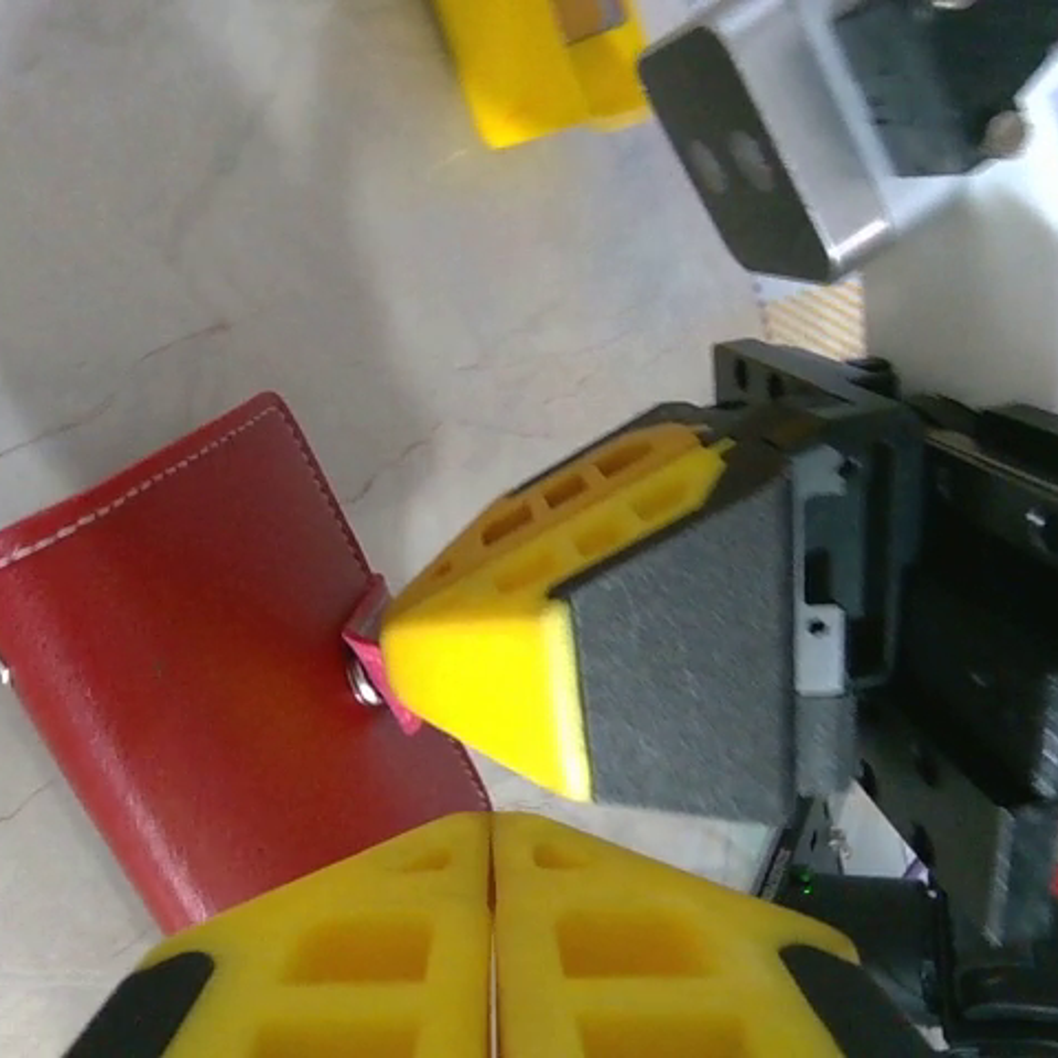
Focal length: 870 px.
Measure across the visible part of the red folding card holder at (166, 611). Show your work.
True size ≈ 5.7 cm
Edges: (59, 761), (352, 611)
Size in the image = √((352 − 59)² + (761 − 611)²) = 329 px
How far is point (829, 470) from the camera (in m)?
0.124
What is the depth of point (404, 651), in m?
0.141
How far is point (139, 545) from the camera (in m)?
0.127
